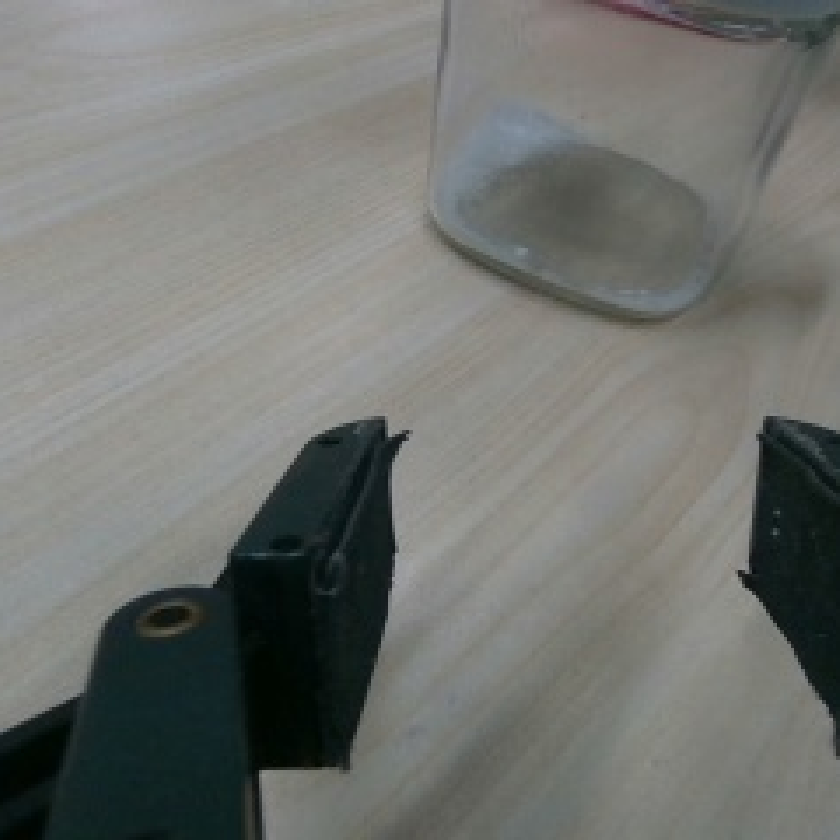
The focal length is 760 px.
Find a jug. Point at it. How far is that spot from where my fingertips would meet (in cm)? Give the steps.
Where the fingertips would meet: pixel (579, 470), depth ≈ 11.4 cm
Jug: pixel (614, 99), depth ≈ 14.5 cm
Ahead = object depth − fingertip depth = 14.5 − 11.4 = 3.1 cm
Right of the fingertips ≈ 0.9 cm
Down from the fingertips ≈ -6.9 cm
Total distance = √(ahead² + right² + down²) = √(3.1² + 0.9² + (-6.9)²) = 7.6 cm
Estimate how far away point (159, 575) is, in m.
0.115
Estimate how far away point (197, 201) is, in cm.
17.3
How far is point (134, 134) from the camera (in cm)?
18.5
